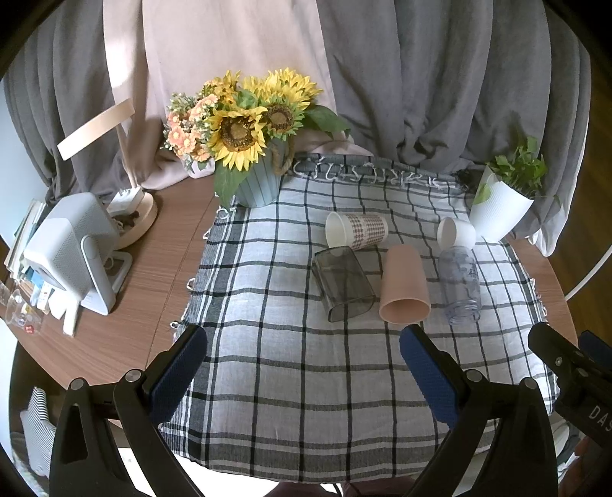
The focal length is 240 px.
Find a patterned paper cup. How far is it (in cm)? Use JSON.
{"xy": [355, 230], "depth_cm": 35.7}
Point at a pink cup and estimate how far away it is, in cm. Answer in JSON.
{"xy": [404, 288], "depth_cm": 28.8}
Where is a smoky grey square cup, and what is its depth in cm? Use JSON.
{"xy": [342, 282], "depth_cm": 30.3}
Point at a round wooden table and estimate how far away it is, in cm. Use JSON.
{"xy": [152, 275], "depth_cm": 37.4}
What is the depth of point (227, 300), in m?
0.342
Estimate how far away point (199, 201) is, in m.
0.504
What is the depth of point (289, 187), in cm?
52.0
